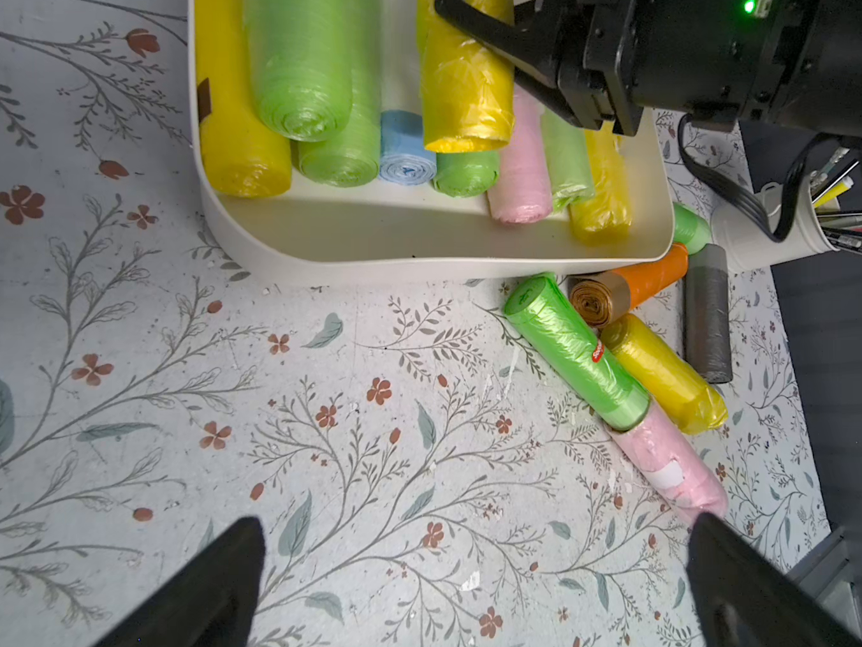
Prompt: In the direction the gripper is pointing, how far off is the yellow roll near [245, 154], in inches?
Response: About 6.5 in.

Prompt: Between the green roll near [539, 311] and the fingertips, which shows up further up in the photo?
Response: The green roll near [539, 311].

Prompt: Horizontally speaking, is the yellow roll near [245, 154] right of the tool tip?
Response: No.

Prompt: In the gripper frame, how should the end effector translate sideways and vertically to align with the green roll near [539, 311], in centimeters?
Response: 5.1 cm to the right, 7.0 cm down.

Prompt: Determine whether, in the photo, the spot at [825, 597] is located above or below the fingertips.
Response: Below.

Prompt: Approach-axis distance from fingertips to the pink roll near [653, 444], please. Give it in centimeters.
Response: About 20.3 cm.

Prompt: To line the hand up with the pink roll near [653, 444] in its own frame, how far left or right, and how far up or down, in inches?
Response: 6.0 in to the right, 7.0 in down.

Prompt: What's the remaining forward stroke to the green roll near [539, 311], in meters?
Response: About 0.221 m.

